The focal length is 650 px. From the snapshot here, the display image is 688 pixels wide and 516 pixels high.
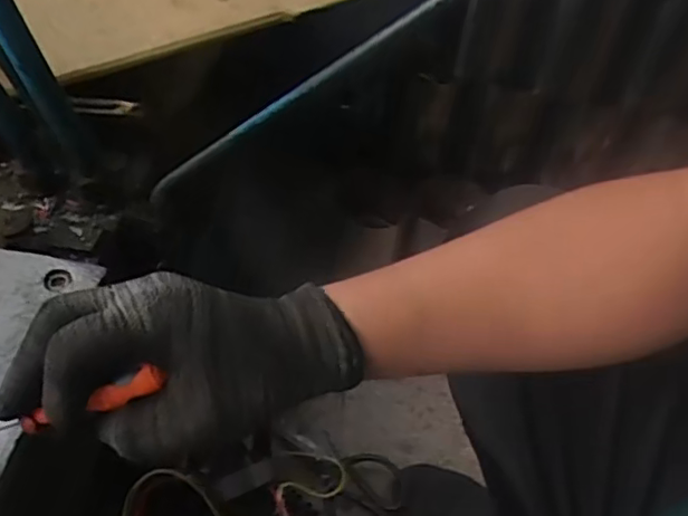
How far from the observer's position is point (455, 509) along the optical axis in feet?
2.67

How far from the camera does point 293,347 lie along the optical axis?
1.080 feet

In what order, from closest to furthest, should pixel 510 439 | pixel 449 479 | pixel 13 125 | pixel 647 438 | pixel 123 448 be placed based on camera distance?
pixel 123 448 < pixel 647 438 < pixel 510 439 < pixel 13 125 < pixel 449 479

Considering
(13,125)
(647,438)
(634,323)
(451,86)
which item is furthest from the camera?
(451,86)

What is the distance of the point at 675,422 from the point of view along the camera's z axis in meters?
0.44

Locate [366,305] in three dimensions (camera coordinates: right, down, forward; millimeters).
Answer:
(12, 25, 348)

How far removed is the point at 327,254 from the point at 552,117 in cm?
41.3

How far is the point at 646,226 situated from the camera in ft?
1.24

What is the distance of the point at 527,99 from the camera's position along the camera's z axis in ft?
3.44

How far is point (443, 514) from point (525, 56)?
647 mm

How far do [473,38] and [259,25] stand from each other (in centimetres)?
31.6

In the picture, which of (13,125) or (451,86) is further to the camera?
(451,86)

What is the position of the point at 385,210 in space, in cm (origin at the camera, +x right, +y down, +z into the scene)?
(6.7, -7.6, 105.5)

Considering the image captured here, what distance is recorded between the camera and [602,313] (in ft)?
1.24

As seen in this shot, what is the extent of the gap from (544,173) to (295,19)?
20.57 inches

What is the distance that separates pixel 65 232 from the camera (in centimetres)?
62.1

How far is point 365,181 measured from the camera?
100.6cm

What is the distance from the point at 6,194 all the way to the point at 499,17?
63.7 cm

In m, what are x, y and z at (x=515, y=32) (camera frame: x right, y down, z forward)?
(0.236, -0.310, 0.911)

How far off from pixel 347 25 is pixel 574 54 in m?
0.41

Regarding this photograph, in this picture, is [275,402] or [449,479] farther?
[449,479]

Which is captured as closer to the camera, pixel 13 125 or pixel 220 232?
pixel 13 125

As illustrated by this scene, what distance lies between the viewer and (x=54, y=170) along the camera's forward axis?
2.153 ft
